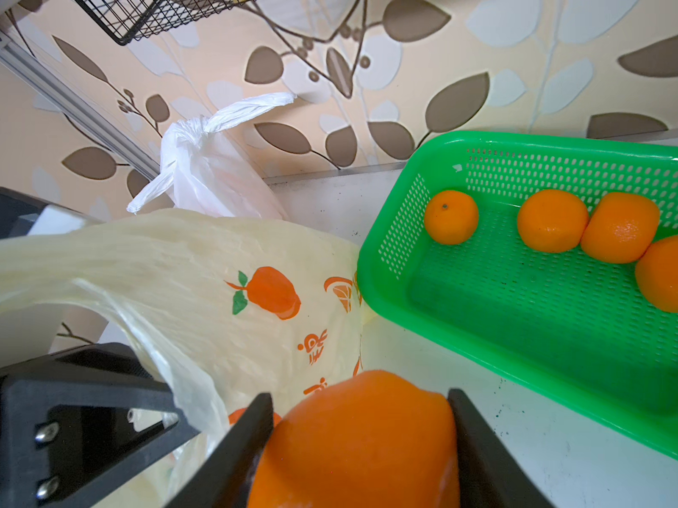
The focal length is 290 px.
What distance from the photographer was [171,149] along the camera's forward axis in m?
0.444

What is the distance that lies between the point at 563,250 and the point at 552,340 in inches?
4.00

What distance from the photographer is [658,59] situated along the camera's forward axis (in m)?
0.325

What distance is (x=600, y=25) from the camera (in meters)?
0.315

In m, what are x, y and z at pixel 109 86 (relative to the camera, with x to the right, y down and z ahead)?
(-0.458, -0.312, 0.588)

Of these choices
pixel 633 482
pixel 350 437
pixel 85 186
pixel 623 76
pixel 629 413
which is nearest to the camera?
pixel 350 437

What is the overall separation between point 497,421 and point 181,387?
316 mm

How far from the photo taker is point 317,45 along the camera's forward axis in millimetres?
414

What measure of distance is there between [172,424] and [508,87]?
0.514m

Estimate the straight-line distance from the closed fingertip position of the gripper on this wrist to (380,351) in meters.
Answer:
0.312

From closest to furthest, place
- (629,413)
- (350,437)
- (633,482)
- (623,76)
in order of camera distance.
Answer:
(350,437)
(629,413)
(633,482)
(623,76)

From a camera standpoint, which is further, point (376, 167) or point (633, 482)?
point (376, 167)

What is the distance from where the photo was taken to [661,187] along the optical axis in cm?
28.3

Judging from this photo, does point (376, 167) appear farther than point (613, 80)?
Yes

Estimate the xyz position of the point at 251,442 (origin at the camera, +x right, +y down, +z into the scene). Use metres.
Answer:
(-0.023, 0.048, 0.079)

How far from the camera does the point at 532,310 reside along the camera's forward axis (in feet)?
1.101

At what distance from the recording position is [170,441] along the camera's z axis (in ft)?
0.499

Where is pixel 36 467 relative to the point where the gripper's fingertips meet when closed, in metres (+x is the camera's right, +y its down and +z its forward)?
(-0.142, 0.041, 0.042)

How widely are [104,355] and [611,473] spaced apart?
41.7 cm

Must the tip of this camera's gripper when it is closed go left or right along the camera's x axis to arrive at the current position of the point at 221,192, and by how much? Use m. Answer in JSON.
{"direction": "left", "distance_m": 0.179}

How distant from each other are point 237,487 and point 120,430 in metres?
0.126

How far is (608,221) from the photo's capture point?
0.949ft

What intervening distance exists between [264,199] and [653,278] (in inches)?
19.96

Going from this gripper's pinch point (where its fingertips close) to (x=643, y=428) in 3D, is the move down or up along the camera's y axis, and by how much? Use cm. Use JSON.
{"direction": "down", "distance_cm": 7.1}

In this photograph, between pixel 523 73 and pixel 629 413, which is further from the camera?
pixel 523 73

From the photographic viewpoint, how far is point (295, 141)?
582 mm

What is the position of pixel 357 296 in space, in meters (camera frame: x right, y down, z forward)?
(0.024, 0.049, 0.349)
